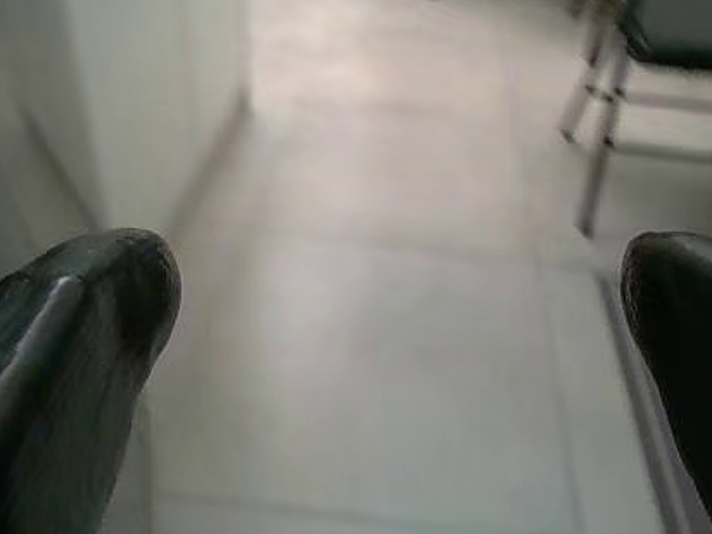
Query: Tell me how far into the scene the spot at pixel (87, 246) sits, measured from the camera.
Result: 8.8 centimetres
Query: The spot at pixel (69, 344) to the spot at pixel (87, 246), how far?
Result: 2.0 centimetres
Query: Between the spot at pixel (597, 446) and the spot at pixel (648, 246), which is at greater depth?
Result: the spot at pixel (597, 446)
